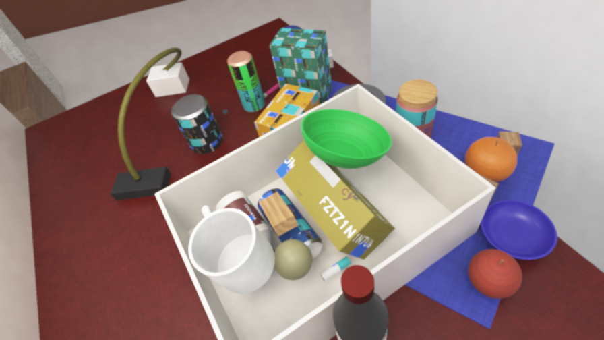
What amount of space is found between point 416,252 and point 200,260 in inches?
11.08

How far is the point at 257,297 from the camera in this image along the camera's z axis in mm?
564

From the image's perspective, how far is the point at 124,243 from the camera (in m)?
0.671

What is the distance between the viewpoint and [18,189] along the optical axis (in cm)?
75.8

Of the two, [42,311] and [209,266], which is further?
[42,311]

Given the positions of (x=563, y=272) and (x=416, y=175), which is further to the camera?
(x=416, y=175)

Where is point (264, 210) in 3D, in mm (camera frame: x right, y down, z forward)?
(-58, 63, 565)

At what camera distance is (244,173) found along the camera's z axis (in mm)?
645

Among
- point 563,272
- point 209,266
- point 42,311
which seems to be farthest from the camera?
point 42,311

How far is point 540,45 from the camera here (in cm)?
81.2

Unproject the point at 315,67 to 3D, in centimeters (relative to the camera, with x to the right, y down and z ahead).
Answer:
(2.7, -21.0, 74.3)

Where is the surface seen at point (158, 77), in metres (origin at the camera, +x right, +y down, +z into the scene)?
(-0.359, -0.231, 0.906)

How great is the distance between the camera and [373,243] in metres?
0.556

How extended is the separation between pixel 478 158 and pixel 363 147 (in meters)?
0.188

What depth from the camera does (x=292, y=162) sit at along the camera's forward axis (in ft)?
1.979

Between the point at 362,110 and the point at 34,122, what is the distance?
153.0 centimetres

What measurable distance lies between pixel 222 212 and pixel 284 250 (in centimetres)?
10.1

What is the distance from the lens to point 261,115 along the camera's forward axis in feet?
2.392

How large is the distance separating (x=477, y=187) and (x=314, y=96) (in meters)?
0.367

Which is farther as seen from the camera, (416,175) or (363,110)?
(363,110)

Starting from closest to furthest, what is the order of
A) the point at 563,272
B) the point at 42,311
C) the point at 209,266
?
the point at 209,266
the point at 563,272
the point at 42,311

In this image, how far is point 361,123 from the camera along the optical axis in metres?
0.627

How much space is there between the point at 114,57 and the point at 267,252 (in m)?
2.412
